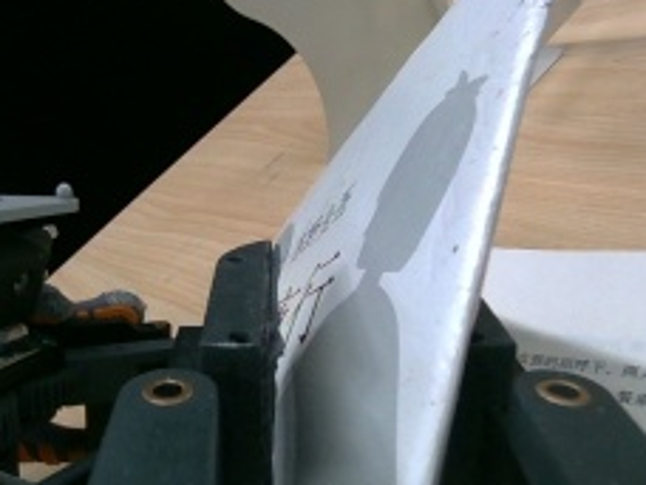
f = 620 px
Query: In three-dimensional space, how far apart are the spot at x=7, y=233 and the spot at x=568, y=443? Use centimetres.
Result: 20.1 cm
Query: Please report the distance between the lens and the spot at x=7, y=233. Use centimetres.
Result: 20.9 cm
Query: What's nearer the camera in this picture, the spot at x=315, y=4 or the spot at x=568, y=443?
Result: the spot at x=568, y=443
Query: am i right that the spot at x=613, y=137 is further from camera than the spot at x=100, y=336
Result: yes
Query: Say how far the spot at x=179, y=228 is from the spot at x=315, y=4. Use centimetres.
Result: 18.5 cm
